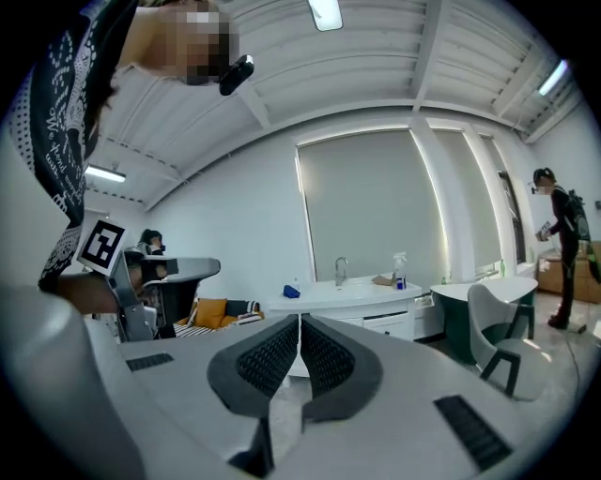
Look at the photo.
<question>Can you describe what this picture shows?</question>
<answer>A wide fisheye view from a gripper shows a bright white room with a sink counter, a table and chair, large covered windows, and a few people around.</answer>
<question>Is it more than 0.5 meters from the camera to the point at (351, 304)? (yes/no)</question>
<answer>yes</answer>
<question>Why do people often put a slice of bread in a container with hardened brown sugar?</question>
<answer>The sugar absorbs moisture from the bread and becomes soft again.</answer>
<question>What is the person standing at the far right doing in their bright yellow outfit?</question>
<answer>The person at the far right is actually dressed in dark clothing, not bright yellow, and is standing holding something in their hands.</answer>
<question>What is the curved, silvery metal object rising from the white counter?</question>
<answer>It is a faucet.</answer>
